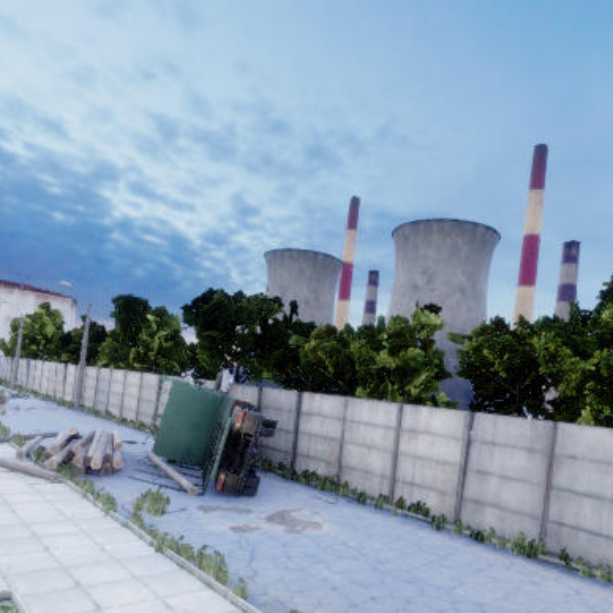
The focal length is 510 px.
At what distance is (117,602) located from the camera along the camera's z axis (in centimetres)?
766

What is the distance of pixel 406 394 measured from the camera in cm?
2114

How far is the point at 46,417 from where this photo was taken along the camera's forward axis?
109 ft

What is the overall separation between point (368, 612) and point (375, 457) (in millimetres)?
10441

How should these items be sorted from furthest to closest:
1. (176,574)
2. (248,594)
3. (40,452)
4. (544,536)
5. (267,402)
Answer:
1. (267,402)
2. (40,452)
3. (544,536)
4. (176,574)
5. (248,594)

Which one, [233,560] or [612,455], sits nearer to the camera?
[233,560]

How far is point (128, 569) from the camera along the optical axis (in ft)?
29.8

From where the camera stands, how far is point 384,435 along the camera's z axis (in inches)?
731

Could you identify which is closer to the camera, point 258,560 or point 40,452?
point 258,560

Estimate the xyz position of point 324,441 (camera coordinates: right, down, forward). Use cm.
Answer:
(77, 589, 2088)

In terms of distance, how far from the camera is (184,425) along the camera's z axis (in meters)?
21.0

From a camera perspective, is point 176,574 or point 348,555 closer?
point 176,574

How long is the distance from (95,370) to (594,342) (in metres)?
37.5

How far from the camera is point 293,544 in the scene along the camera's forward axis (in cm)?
1178

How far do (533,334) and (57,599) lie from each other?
18866 mm

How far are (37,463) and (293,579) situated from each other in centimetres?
1263

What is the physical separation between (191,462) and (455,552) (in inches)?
475

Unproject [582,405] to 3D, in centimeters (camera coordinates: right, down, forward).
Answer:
(1079, 401, 1945)

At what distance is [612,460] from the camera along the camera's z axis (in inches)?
509

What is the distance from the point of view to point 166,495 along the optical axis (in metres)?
14.3

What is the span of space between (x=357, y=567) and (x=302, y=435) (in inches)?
452

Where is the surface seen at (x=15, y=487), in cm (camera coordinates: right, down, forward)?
(-862, 542, 1425)

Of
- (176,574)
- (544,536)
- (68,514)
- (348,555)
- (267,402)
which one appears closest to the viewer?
(176,574)
